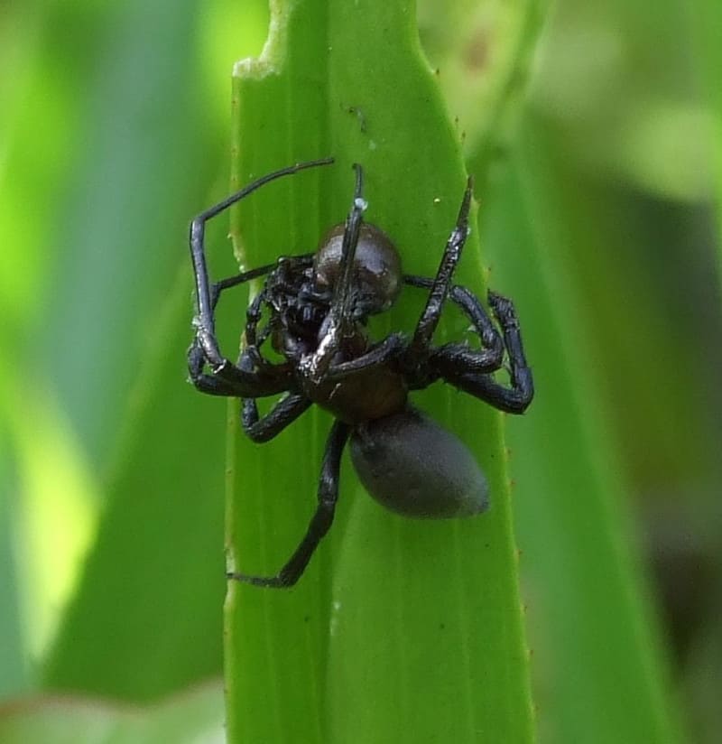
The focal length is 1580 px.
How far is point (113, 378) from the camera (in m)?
0.119
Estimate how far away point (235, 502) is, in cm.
8.2
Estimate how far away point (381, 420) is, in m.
0.095
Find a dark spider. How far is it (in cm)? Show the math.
Position in the image: (357, 367)
Opposite edges: (213, 209), (484, 508)
Size in pixels = √((484 − 213)² + (508 − 209)²) = 404 px
Physical size ≈ 2.3 cm
Distance = focal length × physical size / size in pixels = 1580 × 2.3 / 404 = 9.0 cm
